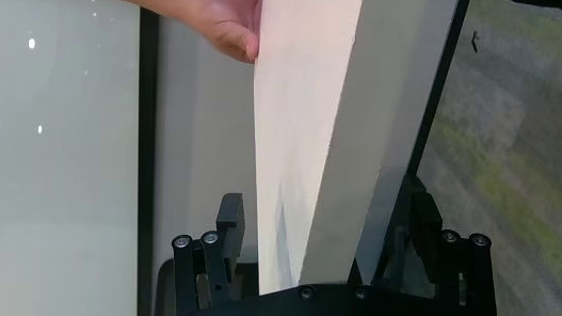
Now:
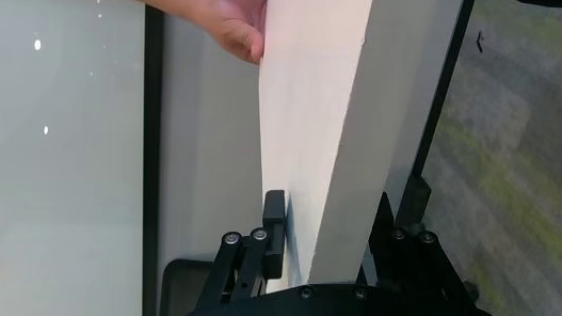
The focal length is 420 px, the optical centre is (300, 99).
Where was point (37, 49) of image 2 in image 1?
[32, 48]
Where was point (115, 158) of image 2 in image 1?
[110, 157]
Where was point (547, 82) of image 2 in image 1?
[541, 82]
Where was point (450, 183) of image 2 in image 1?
[445, 182]
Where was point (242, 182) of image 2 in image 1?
[237, 181]
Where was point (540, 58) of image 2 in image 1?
[534, 58]
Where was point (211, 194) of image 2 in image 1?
[206, 194]
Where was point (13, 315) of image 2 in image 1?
[6, 315]
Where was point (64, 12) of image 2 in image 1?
[58, 10]
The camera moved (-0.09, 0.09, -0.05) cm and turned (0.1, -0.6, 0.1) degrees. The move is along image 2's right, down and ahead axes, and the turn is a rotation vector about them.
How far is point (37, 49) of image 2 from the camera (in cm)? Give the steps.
Same point in image 1: (32, 48)
Lens distortion: small
With the camera's turn undone = (32, 48) rotated by (-0.1, 0.6, -0.1) degrees = (38, 50)
Shift in x = 38 - 37 = 1 px, too small to triangulate
Depth by eye: about 122.5 cm
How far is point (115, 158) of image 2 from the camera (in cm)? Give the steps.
Same point in image 1: (110, 157)
Lens distortion: small
With the camera's turn undone = (110, 157) rotated by (-0.1, 0.6, -0.1) degrees = (115, 158)
Shift in x = 115 - 115 = 0 px, too small to triangulate
Depth by eye: about 140.9 cm
